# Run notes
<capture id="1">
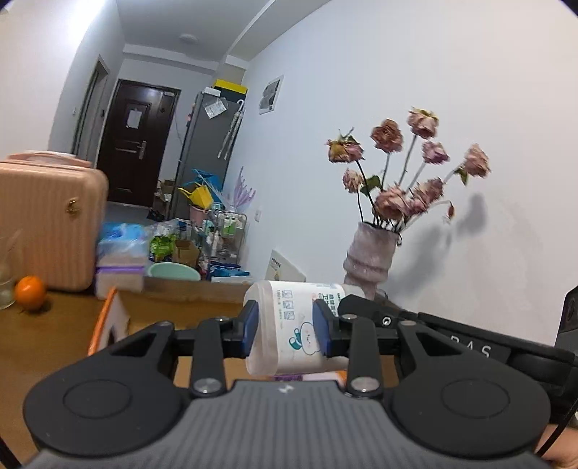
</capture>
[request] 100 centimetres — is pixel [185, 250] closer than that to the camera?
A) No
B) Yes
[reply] A
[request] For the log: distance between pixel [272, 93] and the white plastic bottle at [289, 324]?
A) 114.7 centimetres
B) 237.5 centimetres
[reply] B
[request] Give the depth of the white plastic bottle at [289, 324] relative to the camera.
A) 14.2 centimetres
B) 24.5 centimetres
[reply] A
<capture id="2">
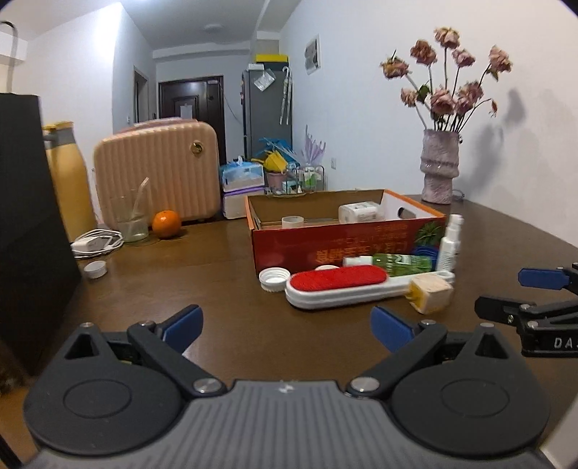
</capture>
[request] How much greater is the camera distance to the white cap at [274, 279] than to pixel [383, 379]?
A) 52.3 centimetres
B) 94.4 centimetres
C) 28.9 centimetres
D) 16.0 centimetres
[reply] C
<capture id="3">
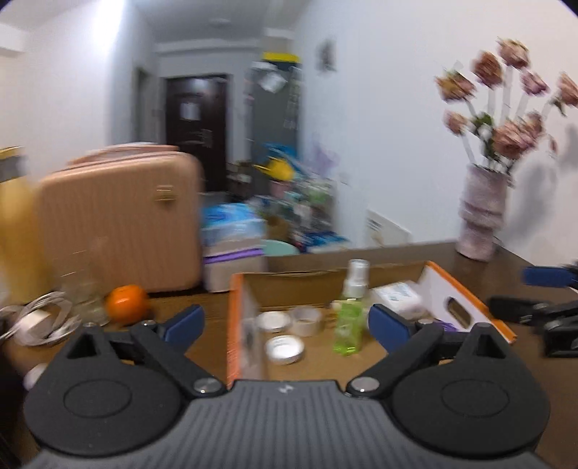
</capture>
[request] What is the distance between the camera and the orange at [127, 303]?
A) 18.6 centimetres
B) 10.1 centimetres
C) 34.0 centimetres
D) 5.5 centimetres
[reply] C
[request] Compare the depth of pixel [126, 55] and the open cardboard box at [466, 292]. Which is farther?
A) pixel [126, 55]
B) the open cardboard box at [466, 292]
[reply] A
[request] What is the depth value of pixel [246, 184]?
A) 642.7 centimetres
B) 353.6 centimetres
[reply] B
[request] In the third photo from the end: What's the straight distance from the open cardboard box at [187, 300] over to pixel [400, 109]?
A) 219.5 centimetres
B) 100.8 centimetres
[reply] B
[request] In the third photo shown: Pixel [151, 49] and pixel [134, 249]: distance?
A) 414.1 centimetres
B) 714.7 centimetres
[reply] A
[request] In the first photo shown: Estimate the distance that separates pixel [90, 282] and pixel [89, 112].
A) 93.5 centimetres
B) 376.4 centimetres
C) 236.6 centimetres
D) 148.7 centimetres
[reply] B
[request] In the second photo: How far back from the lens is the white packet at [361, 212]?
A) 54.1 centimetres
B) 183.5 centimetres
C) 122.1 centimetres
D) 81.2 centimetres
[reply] A
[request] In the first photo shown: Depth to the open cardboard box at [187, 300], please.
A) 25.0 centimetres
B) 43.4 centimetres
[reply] B
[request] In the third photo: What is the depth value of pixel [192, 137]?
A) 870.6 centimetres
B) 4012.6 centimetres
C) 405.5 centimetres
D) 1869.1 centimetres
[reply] C
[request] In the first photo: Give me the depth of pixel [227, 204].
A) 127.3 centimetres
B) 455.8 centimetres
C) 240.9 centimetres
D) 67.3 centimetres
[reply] C
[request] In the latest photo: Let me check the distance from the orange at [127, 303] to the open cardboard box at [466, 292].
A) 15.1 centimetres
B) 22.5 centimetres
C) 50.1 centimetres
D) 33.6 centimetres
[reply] C
